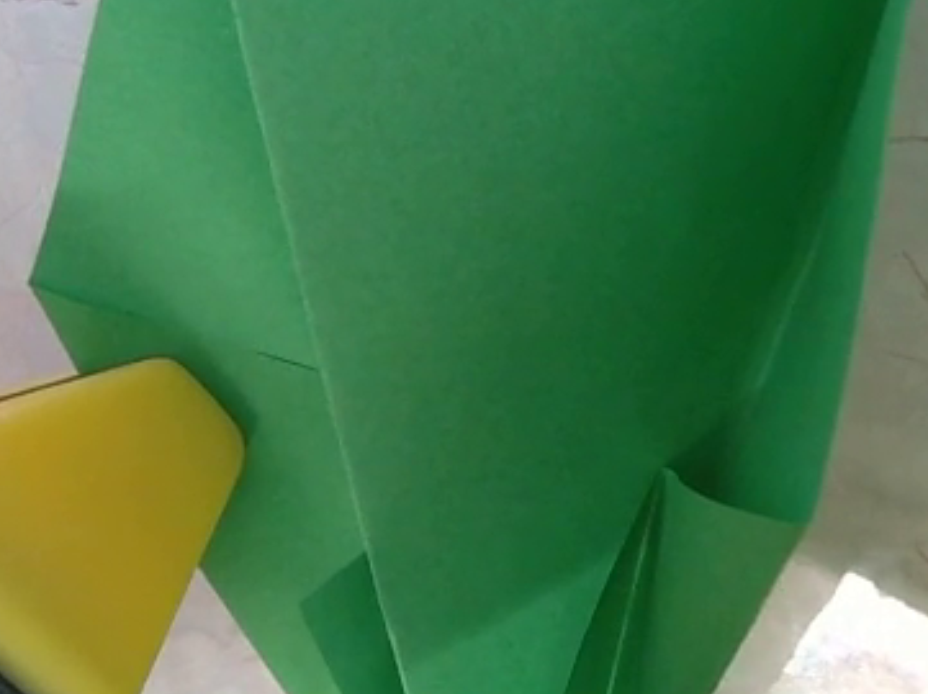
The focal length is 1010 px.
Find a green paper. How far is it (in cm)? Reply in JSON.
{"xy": [476, 147], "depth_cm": 9.0}
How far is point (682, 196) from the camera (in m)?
0.096
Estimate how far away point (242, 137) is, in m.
0.105
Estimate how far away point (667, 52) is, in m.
0.090
